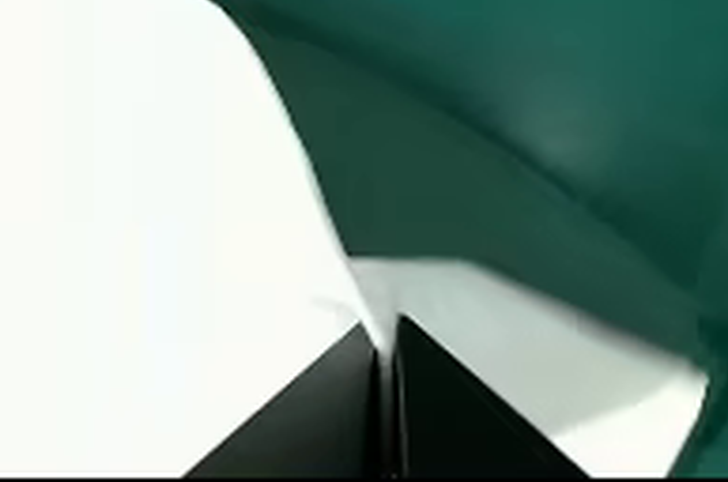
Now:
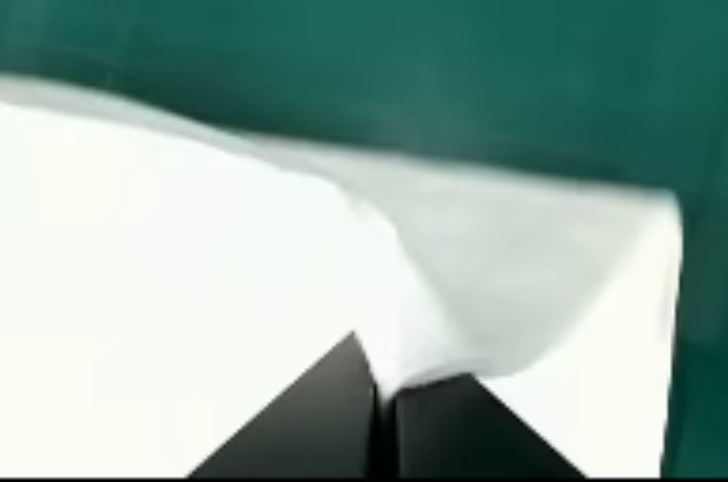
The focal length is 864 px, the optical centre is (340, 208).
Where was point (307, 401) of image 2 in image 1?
on the gripper
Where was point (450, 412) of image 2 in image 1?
on the gripper
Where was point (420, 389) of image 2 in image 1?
on the gripper
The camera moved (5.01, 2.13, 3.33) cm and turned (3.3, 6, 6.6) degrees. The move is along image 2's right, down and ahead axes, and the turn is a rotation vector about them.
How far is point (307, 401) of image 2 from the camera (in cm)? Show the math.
Same point in image 1: it moves with the camera, so can't triangulate
Estimated depth ≈ 12.7 cm
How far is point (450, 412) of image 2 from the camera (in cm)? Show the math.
Same point in image 1: it moves with the camera, so can't triangulate
Estimated depth ≈ 12.2 cm
